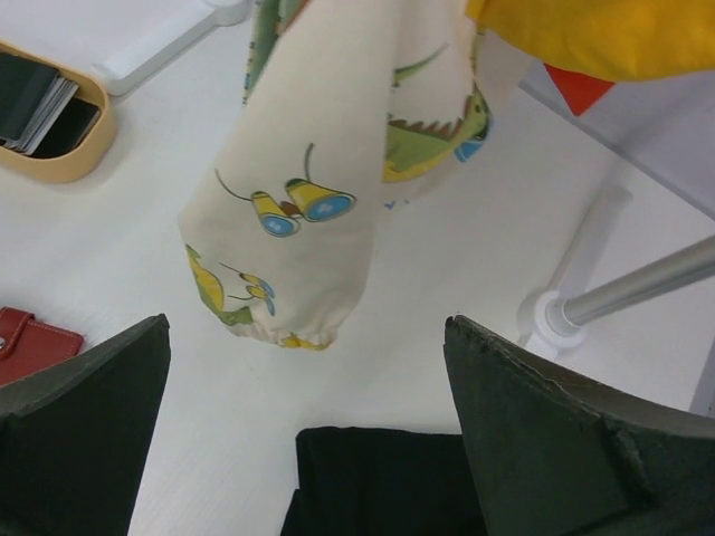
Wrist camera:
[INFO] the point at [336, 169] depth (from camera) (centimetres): 15.7
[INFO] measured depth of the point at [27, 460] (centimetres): 7.0
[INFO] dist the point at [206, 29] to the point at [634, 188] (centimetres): 51.5
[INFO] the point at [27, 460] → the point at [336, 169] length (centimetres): 11.6
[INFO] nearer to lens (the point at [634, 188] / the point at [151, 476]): point at [151, 476]
